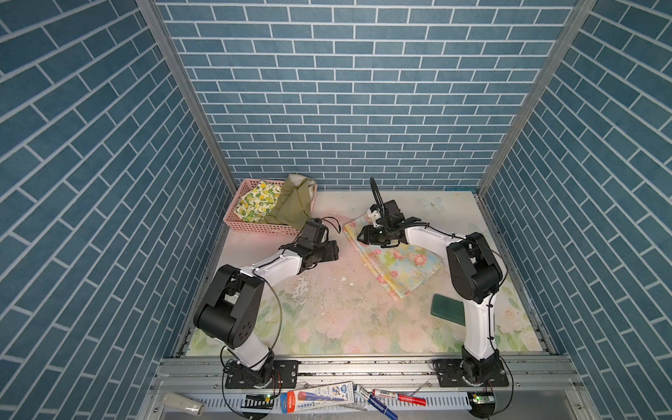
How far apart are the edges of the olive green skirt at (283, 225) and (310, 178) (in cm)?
24.2
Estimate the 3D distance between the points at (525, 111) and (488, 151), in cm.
20.6
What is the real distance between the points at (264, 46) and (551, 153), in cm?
99.0
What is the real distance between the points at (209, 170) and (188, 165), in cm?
14.8
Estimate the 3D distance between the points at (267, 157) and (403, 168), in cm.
60.6
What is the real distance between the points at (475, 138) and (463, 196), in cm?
29.6
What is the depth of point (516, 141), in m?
1.03
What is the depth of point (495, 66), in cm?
85.2
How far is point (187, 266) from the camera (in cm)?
90.4
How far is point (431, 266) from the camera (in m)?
0.96
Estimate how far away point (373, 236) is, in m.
0.91
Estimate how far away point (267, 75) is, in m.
0.87
